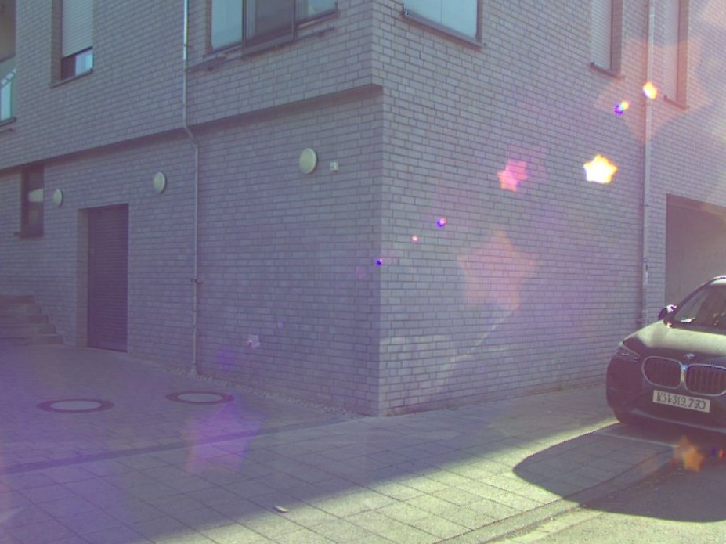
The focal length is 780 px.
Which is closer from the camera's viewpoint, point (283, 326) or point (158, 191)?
point (283, 326)

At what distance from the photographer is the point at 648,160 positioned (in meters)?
12.7

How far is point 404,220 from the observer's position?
831 cm

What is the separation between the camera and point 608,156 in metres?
11.9

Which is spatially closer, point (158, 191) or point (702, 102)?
point (158, 191)

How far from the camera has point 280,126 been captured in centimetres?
914

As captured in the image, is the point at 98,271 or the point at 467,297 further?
the point at 98,271

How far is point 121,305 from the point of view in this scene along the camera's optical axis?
39.0ft

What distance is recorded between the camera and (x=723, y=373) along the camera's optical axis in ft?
23.7

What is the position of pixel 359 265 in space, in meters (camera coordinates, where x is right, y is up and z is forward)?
(-0.04, 0.06, 8.22)

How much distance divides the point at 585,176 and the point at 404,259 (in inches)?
169

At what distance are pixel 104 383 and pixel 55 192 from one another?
5277 millimetres

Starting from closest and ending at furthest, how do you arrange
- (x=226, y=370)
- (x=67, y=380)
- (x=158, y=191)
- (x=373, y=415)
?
(x=373, y=415) < (x=67, y=380) < (x=226, y=370) < (x=158, y=191)

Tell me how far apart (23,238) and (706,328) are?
36.7 feet

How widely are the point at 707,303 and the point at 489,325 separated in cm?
253

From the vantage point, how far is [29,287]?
1355 cm

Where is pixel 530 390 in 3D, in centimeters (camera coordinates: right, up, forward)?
(215, -147, 1019)

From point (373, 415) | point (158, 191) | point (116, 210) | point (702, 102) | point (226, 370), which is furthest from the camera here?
point (702, 102)

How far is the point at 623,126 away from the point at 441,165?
477 cm

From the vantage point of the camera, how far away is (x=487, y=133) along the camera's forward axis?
9.47 metres

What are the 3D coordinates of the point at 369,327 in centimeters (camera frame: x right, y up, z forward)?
(6, -56, 812)

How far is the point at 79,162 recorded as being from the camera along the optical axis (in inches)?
487

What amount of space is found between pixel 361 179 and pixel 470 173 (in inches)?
63.0
